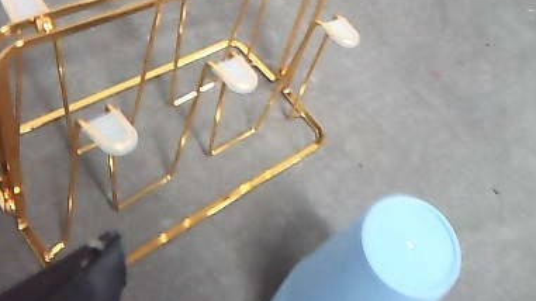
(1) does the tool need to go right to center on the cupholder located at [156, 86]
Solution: no
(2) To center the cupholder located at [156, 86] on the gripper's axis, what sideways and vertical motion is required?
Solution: left: 6.2 in, then down: 4.2 in
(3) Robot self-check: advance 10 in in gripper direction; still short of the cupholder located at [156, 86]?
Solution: yes
